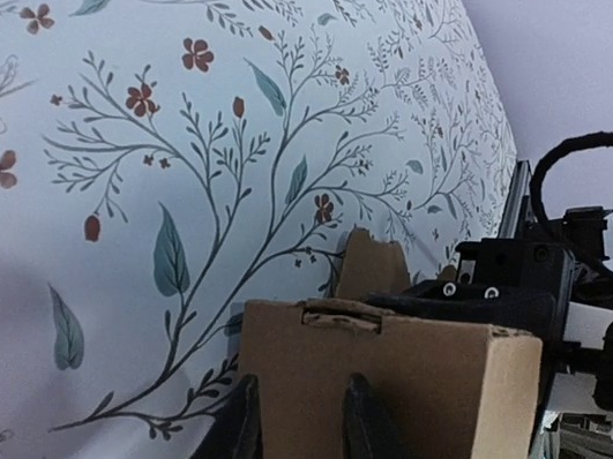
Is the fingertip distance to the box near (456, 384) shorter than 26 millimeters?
No.
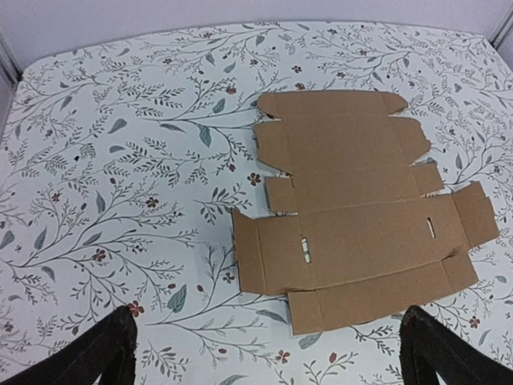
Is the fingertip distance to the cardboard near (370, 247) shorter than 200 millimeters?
No.
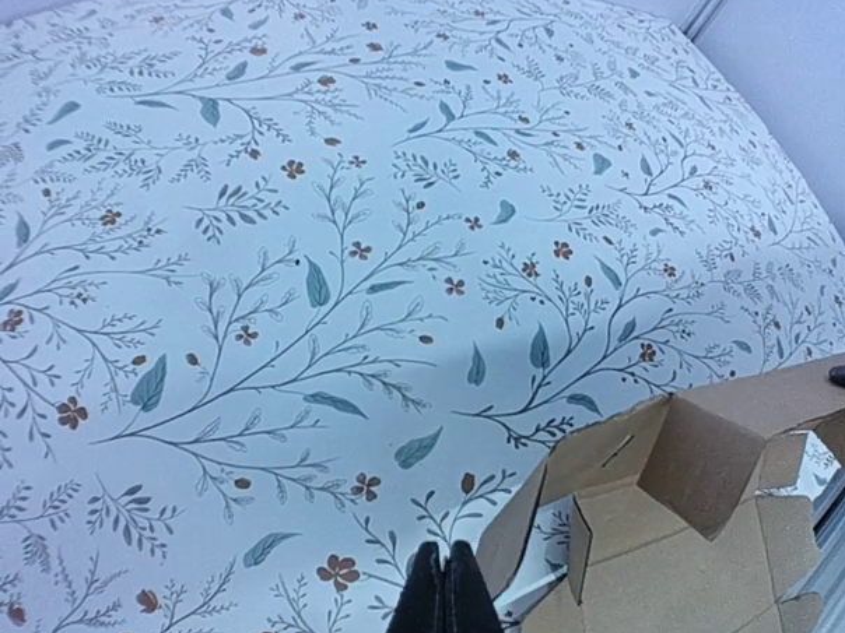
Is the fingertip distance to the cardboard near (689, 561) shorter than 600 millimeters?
Yes.
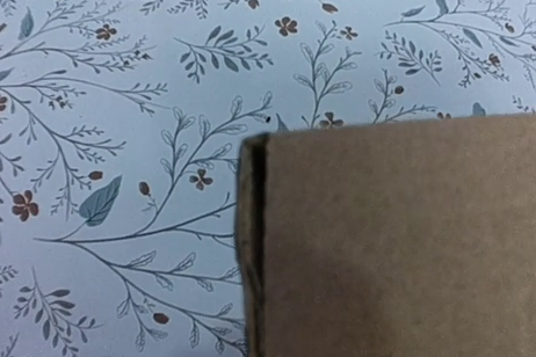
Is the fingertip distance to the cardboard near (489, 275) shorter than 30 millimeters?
No.
